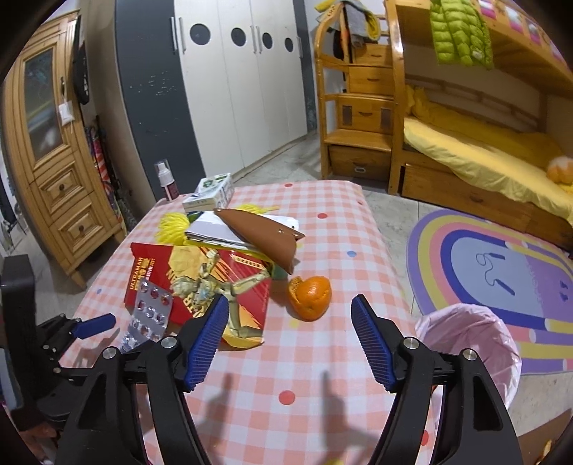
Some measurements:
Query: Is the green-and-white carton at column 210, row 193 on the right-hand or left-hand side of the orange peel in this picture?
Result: left
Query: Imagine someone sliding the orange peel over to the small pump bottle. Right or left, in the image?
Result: left
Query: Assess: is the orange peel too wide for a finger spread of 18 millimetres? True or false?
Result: True
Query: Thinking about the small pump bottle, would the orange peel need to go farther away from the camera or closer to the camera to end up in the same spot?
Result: farther
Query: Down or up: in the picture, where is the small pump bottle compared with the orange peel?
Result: up
